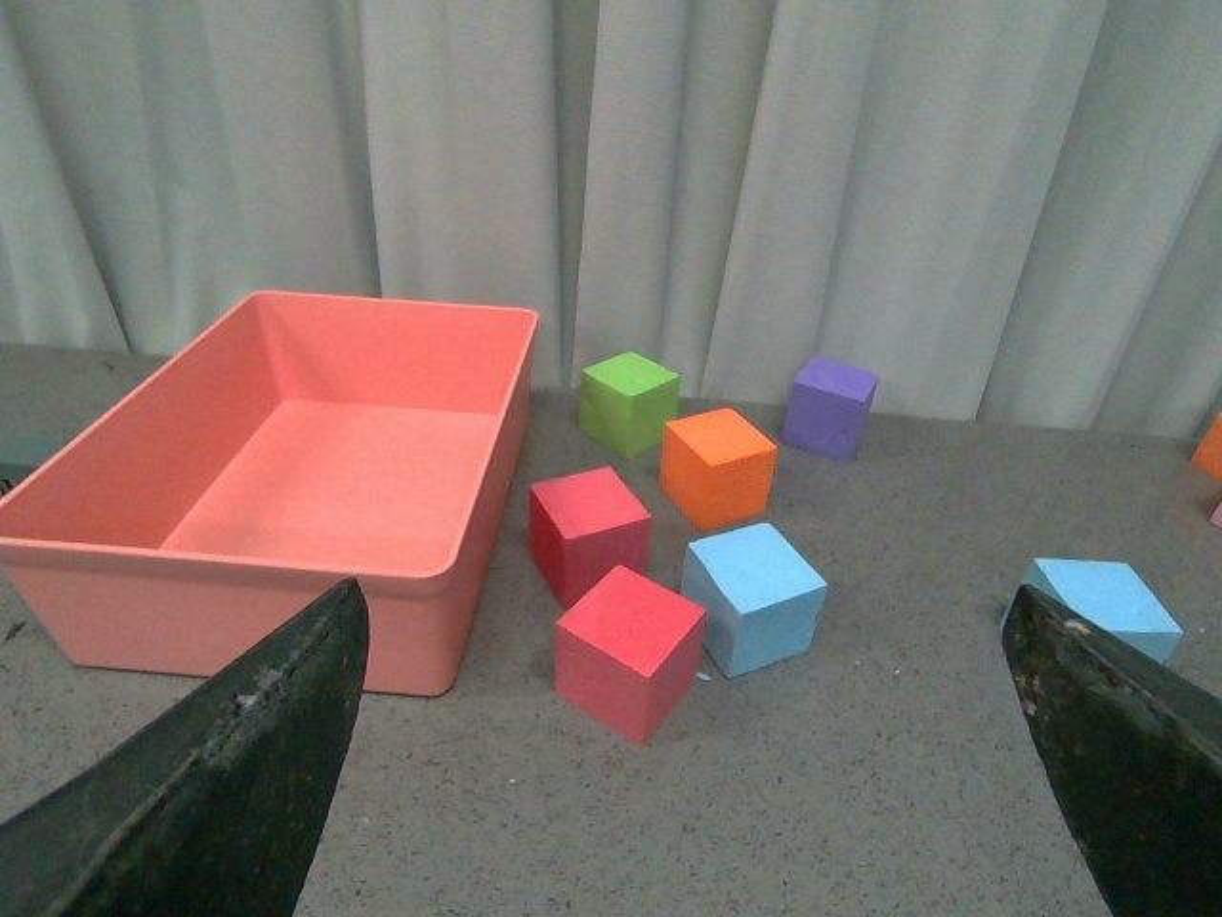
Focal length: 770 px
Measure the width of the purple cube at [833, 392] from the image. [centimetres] 6.5 cm
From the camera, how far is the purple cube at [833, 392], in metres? 0.634 m
